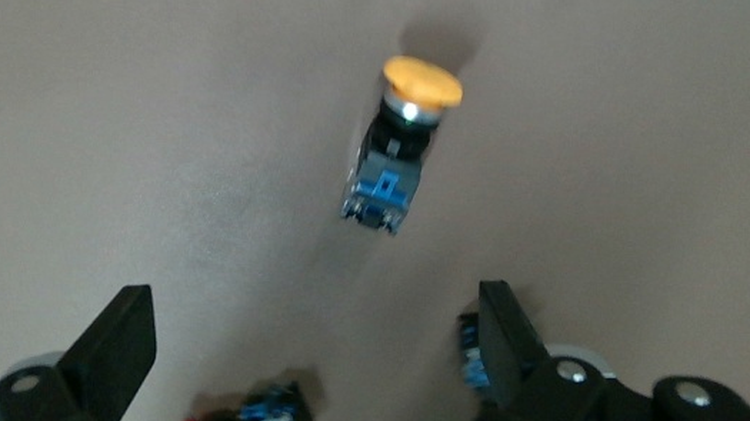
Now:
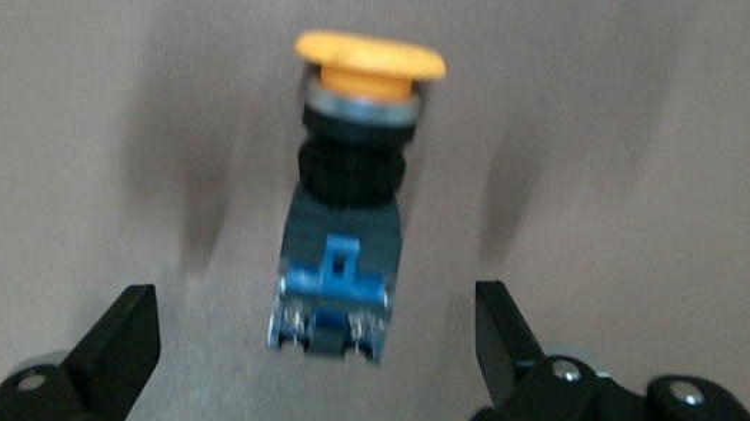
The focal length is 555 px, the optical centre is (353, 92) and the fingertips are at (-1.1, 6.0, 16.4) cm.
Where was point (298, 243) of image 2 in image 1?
[367, 171]
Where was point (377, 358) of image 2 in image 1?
[394, 233]
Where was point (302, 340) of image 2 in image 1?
[357, 216]
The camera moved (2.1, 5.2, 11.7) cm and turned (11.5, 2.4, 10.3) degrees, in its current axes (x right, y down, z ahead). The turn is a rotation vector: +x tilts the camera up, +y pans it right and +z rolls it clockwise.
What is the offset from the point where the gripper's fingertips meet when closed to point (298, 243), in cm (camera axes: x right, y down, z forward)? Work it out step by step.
Same point in image 1: (367, 171)
Lens distortion: small
Without the rotation = (367, 171) rotated by (-11.5, -2.4, -10.3) degrees = (369, 287)
Disparity in x = 369 - 298 = 71 px
Pixels from centre = 369 - 353 = 16 px
Depth = (focal length * move right - pixels from centre * move ahead) / disparity = (555 * 2.1 - 16 * 11.7) / 71 = (1165.5 - 187.2) / 71 = 978.3 / 71 = 13.8 cm
Right of the camera = (x - centre x) * depth / focal length = (298 - 353) * 13.8 / 555 = -1.4 cm
Down from the camera = (y - centre y) * depth / focal length = (243 - 92) * 13.8 / 555 = 3.8 cm
Offset = (right, down, depth) - fingertips = (-1.4, 3.8, 13.8) - (-1.1, 6.0, 16.4) = (-0.3, -2.2, -2.6) cm
Between the fingers? no
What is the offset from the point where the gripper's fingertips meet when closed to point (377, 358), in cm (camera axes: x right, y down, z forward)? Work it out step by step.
Same point in image 1: (394, 233)
Lens distortion: small
Without the rotation = (394, 233) rotated by (-11.5, -2.4, -10.3) degrees = (410, 350)
Disparity in x = 410 - 377 = 33 px
Pixels from centre = 410 - 353 = 57 px
Depth = (focal length * move right - pixels from centre * move ahead) / disparity = (555 * 2.1 - 57 * 11.7) / 33 = (1165.5 - 666.9) / 33 = 498.6 / 33 = 15.1 cm
Right of the camera = (x - centre x) * depth / focal length = (377 - 353) * 15.1 / 555 = 0.7 cm
Down from the camera = (y - centre y) * depth / focal length = (358 - 92) * 15.1 / 555 = 7.2 cm
Offset = (right, down, depth) - fingertips = (0.7, 7.2, 15.1) - (-1.1, 6.0, 16.4) = (1.8, 1.2, -1.3) cm
Between the fingers? maybe
